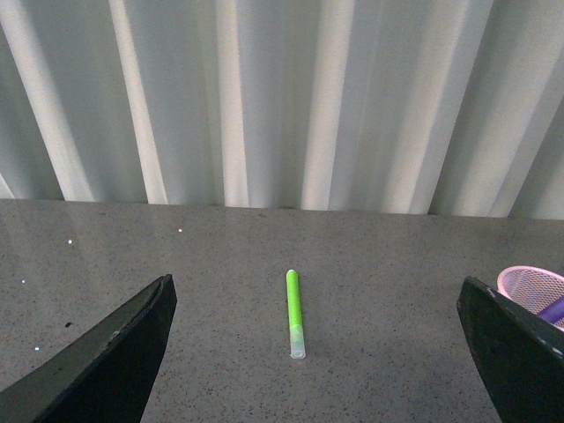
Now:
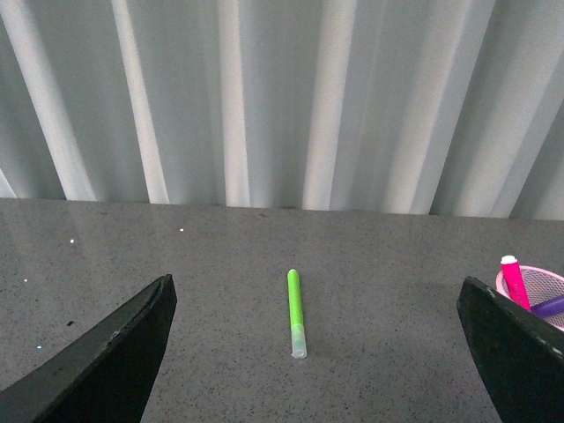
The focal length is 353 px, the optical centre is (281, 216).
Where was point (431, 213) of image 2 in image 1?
[430, 213]
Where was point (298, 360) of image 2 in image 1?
[296, 361]
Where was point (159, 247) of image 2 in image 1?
[158, 247]
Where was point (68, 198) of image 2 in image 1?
[66, 199]
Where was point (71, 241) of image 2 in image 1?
[69, 241]
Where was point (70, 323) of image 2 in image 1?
[68, 325]
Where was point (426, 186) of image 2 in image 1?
[425, 186]
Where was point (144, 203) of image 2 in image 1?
[142, 203]
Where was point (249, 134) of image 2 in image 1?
[248, 134]
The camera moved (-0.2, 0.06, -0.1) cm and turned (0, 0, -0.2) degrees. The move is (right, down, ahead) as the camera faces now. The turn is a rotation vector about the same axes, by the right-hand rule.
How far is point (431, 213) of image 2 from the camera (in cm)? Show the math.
Same point in image 1: (430, 213)
Lens distortion: small
With the camera's turn undone = (430, 213) rotated by (0, 0, 0.2) degrees = (430, 214)
Shift in x = 430 - 431 = -1 px, too small to triangulate
Estimated depth: about 71.1 cm
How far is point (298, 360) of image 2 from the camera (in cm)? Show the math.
Same point in image 1: (296, 361)
Lens distortion: small
With the camera's turn undone = (296, 361) rotated by (0, 0, 0.2) degrees = (295, 361)
Shift in x = 295 - 298 = -3 px, too small to triangulate
Estimated depth: about 38.9 cm
